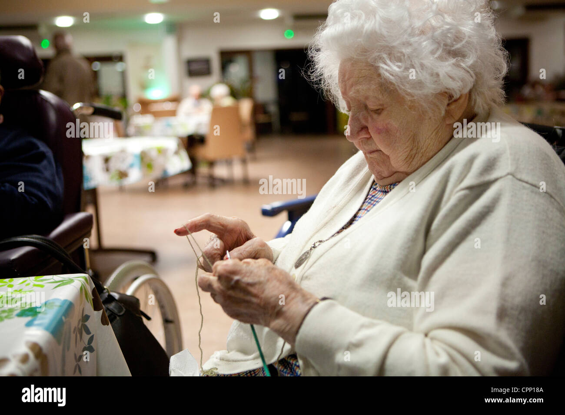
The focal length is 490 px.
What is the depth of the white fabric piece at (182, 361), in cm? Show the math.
Edges: (169, 364), (198, 364)
Physical size ≈ 6.7 cm
Size in pixels = 198 − 169 = 29 px
Depth = focal length × physical size / size in pixels = 490 × 6.7 / 29 = 113.2 cm
